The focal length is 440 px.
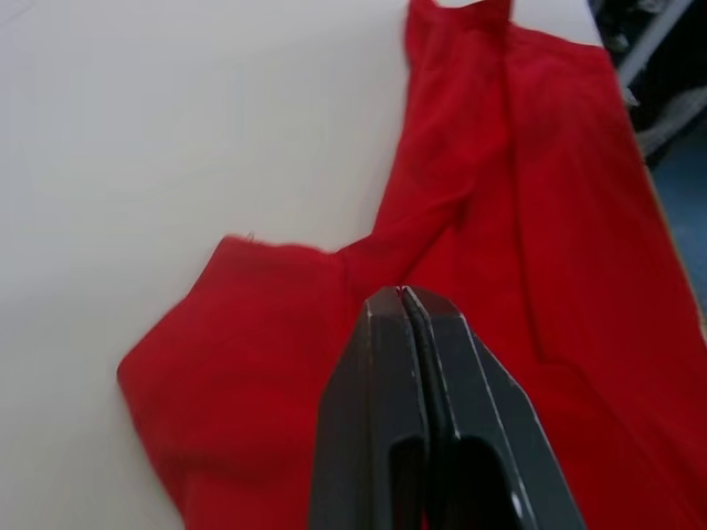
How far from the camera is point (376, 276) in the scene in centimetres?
16.2

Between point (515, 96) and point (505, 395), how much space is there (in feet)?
0.797

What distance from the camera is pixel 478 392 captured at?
0.205 ft

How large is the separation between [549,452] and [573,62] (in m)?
0.318

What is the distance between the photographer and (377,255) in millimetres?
170

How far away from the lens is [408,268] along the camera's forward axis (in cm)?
17.5

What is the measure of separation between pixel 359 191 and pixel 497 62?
0.545 feet

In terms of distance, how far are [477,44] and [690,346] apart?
22.3 cm

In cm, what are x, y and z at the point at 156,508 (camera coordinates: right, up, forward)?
(-5.3, -6.6, 11.5)

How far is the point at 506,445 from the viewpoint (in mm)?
56

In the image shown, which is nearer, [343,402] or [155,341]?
[343,402]

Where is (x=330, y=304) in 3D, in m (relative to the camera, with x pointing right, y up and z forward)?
(-0.008, -0.014, 0.157)

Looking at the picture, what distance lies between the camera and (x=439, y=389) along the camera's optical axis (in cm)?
6.3

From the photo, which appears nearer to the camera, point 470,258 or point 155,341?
point 155,341

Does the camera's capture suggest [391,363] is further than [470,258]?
No

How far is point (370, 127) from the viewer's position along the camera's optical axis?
0.731 feet

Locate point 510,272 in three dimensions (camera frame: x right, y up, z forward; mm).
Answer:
(70, -4, 194)

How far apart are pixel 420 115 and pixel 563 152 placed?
0.083 m

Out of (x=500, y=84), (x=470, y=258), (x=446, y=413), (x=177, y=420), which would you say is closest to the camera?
(x=446, y=413)

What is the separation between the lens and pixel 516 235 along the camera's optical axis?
20.8cm

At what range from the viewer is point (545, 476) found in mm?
54

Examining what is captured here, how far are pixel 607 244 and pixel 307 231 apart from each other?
13.6 centimetres

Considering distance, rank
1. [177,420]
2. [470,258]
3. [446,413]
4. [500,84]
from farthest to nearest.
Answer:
[500,84], [470,258], [177,420], [446,413]
